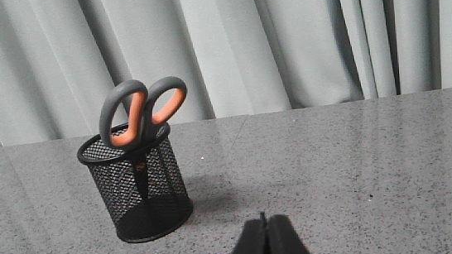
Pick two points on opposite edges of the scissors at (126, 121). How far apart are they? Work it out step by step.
Real size: about 7.4 cm
Edges: (107, 146), (161, 78)
Apparent size = sqrt((161 - 107)^2 + (146 - 78)^2) = 87 px
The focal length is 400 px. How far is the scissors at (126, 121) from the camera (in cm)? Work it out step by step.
Depth = focal length * real size / apparent size = 400 * 7.4 / 87 = 34.0 cm
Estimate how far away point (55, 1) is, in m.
0.616
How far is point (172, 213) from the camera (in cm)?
40.7
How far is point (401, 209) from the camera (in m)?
0.364
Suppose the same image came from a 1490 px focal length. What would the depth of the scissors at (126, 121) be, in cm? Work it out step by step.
Depth = focal length * real size / apparent size = 1490 * 7.4 / 87 = 126.7 cm
